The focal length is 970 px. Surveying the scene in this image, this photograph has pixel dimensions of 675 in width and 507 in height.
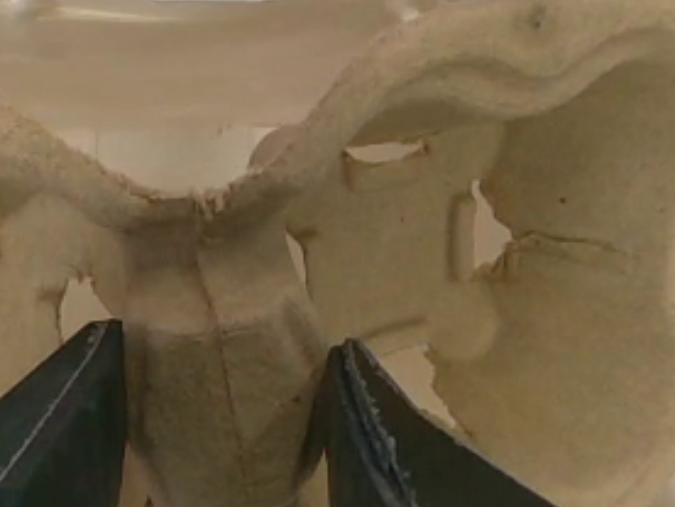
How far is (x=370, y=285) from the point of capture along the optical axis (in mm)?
189

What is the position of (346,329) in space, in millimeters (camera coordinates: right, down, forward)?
(1, 15, 189)

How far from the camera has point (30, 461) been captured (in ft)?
0.296

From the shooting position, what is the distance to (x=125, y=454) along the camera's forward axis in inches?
5.75

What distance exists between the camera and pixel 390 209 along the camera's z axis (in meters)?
0.185

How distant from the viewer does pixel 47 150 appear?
0.129 m

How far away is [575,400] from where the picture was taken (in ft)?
0.631

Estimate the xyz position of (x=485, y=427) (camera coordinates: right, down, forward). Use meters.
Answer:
(0.029, 0.035, 0.197)

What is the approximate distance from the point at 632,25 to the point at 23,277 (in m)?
0.105

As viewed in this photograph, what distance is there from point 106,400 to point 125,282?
20mm

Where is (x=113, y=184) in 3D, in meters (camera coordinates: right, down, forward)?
(-0.031, -0.010, 0.132)

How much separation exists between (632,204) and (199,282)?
87mm

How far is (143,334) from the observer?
0.134m

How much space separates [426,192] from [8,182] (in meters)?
0.083

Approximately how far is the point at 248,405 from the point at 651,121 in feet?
0.292

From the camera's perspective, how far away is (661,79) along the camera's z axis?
0.168 meters

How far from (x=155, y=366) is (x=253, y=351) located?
14 mm

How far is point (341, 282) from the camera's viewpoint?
0.186 m
